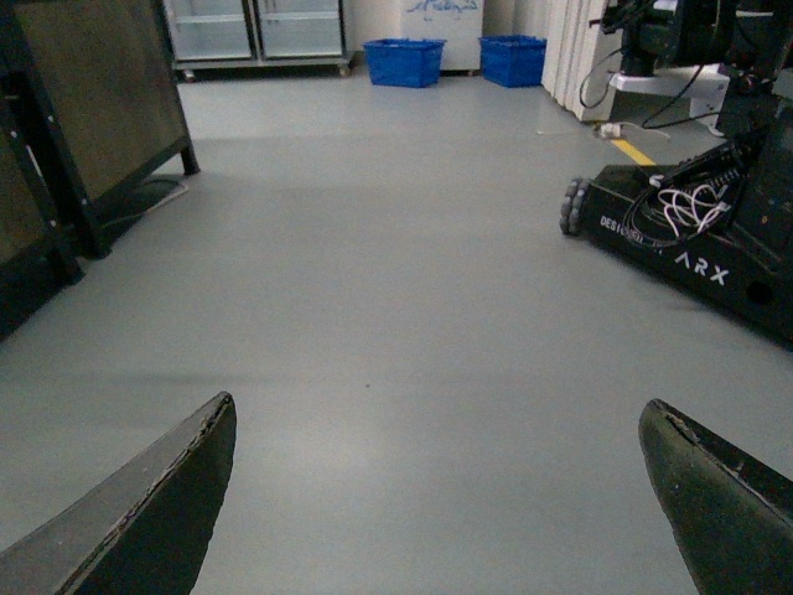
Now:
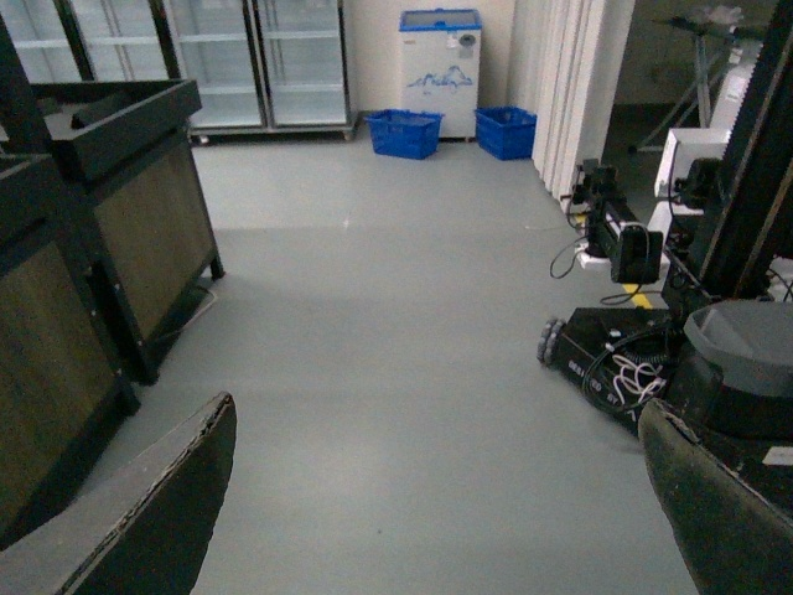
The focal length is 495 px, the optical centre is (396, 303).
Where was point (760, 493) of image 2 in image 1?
on the gripper
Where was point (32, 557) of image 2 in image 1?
on the gripper
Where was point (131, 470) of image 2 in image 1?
on the gripper
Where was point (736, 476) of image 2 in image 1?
on the gripper
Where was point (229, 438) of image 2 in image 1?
on the gripper
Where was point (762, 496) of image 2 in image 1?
on the gripper
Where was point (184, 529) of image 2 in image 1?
on the gripper
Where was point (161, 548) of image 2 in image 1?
on the gripper
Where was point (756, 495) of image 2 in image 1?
on the gripper
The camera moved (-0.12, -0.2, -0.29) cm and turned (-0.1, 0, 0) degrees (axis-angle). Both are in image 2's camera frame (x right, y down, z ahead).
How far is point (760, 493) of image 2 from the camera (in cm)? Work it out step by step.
In image 1: it moves with the camera, so can't triangulate
Depth by eye ≈ 7.1 cm
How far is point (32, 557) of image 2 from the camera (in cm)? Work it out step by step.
In image 1: it moves with the camera, so can't triangulate
Depth by eye ≈ 6.0 cm
